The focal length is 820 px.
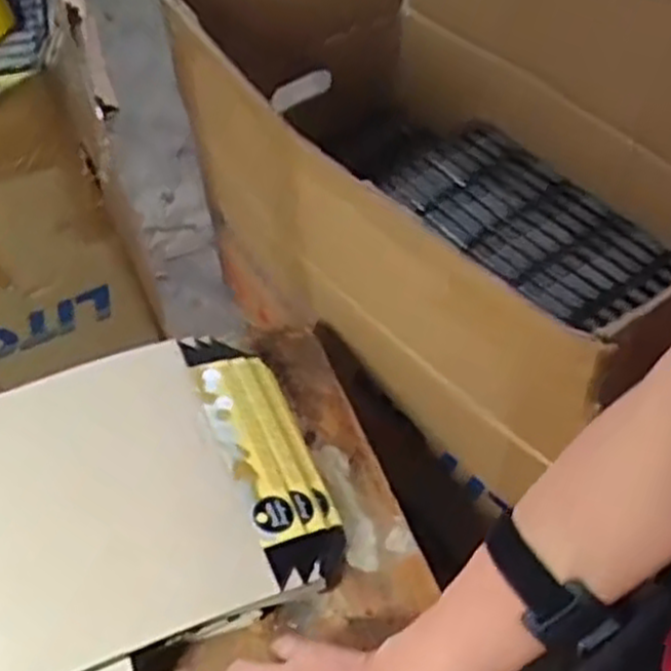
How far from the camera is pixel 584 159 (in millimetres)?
1074

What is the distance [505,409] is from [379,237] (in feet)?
0.537

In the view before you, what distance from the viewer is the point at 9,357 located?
993mm

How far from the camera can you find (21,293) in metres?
0.903

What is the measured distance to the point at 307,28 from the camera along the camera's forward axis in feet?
4.078

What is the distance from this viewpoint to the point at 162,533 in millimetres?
612

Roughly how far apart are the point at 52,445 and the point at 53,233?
1.071 feet

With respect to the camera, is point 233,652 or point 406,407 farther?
point 406,407

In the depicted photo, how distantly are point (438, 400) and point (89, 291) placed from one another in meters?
0.467

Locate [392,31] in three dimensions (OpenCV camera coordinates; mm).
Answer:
(79, -421, 1160)

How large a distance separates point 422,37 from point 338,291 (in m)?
0.504

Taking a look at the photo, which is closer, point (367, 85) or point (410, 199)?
point (410, 199)

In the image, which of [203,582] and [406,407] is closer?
[203,582]

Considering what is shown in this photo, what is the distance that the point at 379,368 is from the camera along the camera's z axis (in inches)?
31.51

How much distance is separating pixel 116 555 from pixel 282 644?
16.3 centimetres

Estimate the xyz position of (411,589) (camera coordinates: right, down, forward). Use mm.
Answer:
(58, 193, 616)

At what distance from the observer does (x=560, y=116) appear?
3.360 ft

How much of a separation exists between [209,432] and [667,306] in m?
0.347

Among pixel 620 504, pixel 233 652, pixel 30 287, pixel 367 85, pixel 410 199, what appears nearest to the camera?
pixel 620 504

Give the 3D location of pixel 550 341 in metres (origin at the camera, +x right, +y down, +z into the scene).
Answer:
(0.136, 0.004, 0.523)

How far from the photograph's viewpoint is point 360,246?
66.3 centimetres

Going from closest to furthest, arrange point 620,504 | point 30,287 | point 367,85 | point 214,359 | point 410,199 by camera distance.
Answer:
point 620,504 < point 214,359 < point 30,287 < point 410,199 < point 367,85

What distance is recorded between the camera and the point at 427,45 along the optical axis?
1.099 m
